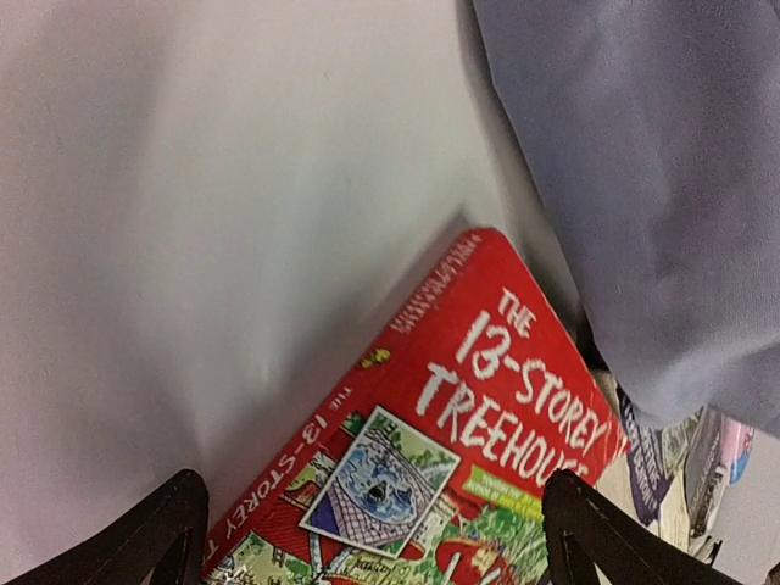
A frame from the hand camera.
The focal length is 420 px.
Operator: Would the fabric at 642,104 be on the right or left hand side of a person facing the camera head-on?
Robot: left
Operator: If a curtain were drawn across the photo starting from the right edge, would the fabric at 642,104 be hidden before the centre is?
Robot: yes
